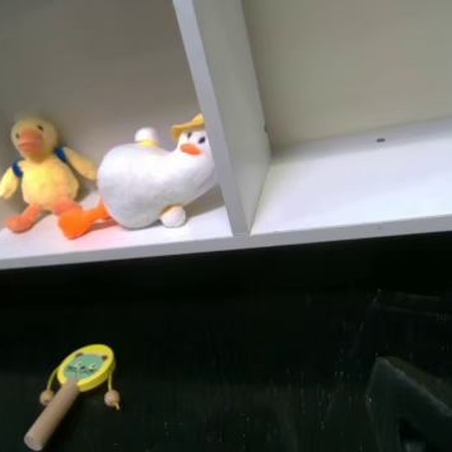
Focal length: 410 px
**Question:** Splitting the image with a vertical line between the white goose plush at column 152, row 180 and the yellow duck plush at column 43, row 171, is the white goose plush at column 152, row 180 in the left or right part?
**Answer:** right

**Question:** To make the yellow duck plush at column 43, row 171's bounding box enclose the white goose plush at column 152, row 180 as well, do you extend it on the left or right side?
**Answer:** right

